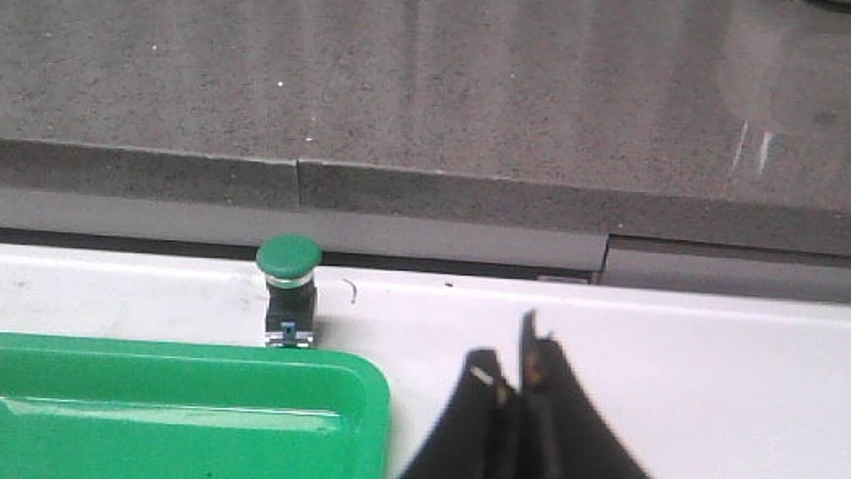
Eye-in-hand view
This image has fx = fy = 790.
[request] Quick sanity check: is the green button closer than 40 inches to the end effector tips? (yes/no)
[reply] yes
